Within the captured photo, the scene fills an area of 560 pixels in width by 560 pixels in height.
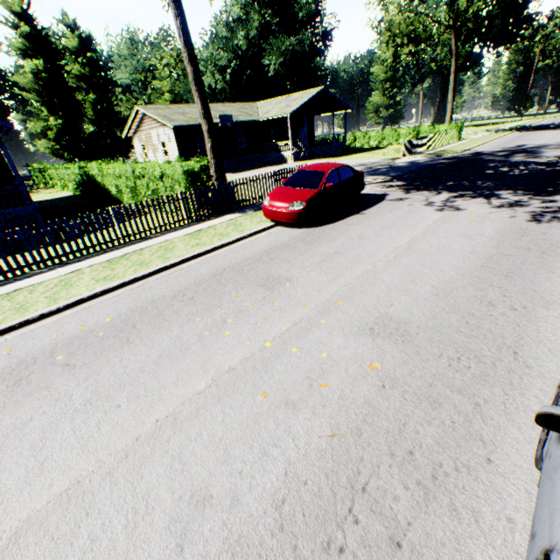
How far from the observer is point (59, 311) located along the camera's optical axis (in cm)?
604

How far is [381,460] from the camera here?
269 cm

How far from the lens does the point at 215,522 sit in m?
2.39

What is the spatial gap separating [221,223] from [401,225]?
20.6 feet

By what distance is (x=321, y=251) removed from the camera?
742cm

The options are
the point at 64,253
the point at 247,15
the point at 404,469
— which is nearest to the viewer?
the point at 404,469

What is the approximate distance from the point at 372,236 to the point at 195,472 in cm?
701

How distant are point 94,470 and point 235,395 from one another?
1.60 m

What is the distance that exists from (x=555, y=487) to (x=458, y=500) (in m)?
1.00

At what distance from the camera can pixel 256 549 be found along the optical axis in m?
2.21

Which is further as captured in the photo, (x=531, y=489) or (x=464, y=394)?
(x=464, y=394)

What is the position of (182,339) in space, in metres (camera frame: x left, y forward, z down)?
(1.63, 4.68, 1.00)

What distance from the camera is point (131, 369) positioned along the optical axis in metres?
4.18

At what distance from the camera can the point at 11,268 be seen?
797 centimetres

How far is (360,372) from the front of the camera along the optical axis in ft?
12.0

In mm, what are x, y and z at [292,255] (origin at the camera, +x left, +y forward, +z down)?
(-334, 7375, -634)

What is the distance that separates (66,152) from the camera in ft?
156

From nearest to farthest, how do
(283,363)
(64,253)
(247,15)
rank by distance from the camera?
(283,363) < (64,253) < (247,15)

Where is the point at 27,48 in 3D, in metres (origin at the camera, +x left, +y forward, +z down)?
(36.26, 40.22, -33.24)

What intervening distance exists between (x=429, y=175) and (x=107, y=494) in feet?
57.9

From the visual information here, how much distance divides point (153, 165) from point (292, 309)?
35.8 ft

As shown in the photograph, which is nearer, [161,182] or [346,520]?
[346,520]

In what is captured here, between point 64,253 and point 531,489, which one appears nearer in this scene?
point 531,489
